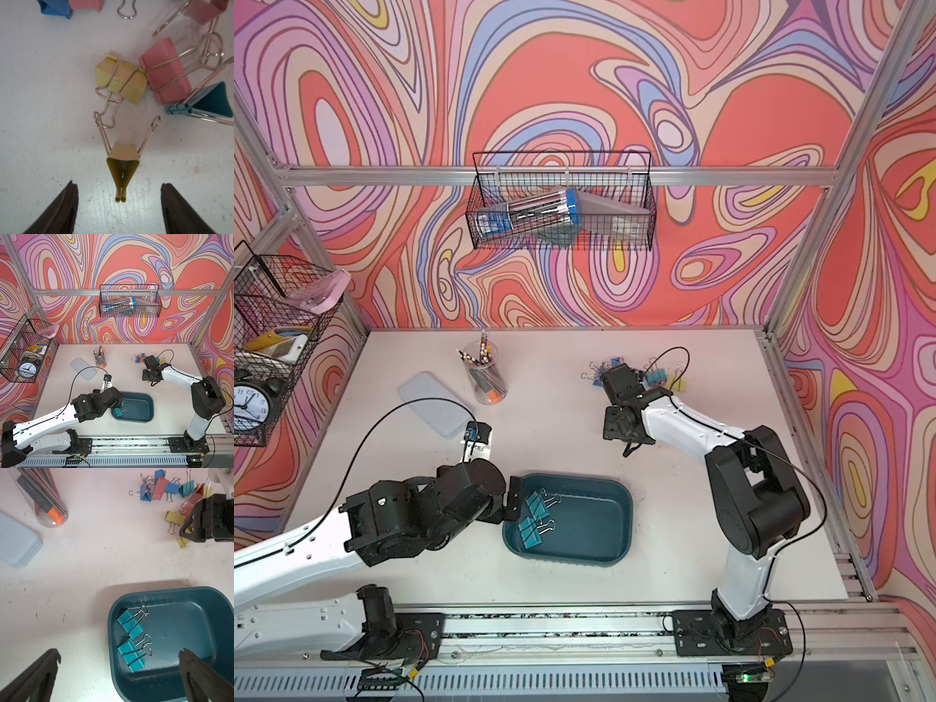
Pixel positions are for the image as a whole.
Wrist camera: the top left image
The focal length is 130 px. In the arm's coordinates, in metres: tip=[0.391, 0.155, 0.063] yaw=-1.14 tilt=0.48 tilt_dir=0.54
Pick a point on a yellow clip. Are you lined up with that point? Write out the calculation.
Yellow clip: at (122, 168)
Spot straight below the gripper: (123, 185)
Error right in the image ≈ -0.001 m
Error up in the image ≈ 0.013 m
Image right, in the arm's axes = (cos(yaw), sin(yaw)) = (cos(-1.14), sin(-1.14)) = (0.418, -0.909)
Image up, in the arm's axes = (-sin(yaw), cos(yaw)) = (0.909, 0.418)
Move = error right × image right + error up × image up = -0.001 × (0.418, -0.909) + 0.013 × (0.909, 0.418) = (0.011, 0.006) m
New position = tip + move = (0.391, 0.155) + (0.011, 0.006) = (0.402, 0.161) m
Distance to move = √(0.011² + 0.006²) = 0.013 m
Lined up (within 0.02 m)? 0.013 < 0.02, so yes
